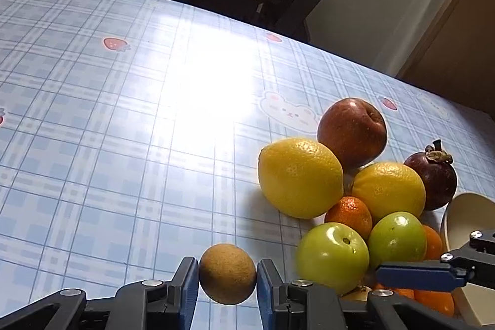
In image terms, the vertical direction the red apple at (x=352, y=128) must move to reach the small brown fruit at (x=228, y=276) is down.
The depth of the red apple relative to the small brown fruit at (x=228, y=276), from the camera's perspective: farther.
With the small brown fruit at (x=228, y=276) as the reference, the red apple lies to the right in the picture.
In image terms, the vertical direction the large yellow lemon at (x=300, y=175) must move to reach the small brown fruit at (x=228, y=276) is down.
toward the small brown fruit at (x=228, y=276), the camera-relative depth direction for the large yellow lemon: closer
